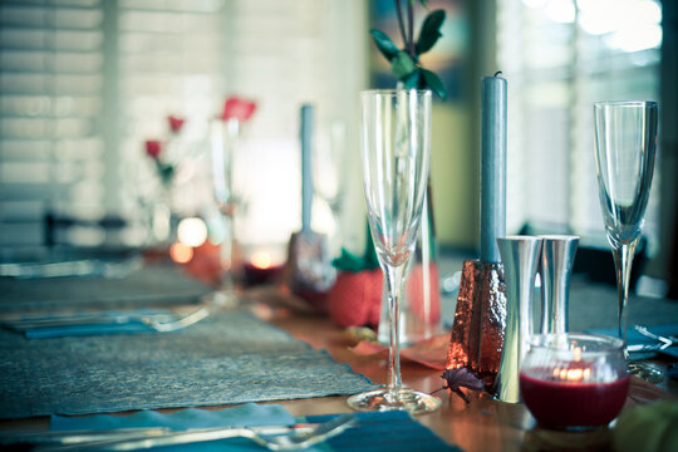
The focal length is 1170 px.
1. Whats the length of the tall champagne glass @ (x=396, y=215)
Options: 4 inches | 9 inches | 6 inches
9 inches
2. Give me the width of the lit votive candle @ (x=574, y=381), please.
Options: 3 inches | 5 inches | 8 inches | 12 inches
3 inches
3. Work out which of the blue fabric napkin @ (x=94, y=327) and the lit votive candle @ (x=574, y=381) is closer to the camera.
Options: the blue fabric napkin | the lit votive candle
the lit votive candle
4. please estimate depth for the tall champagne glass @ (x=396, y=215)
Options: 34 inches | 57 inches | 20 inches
34 inches
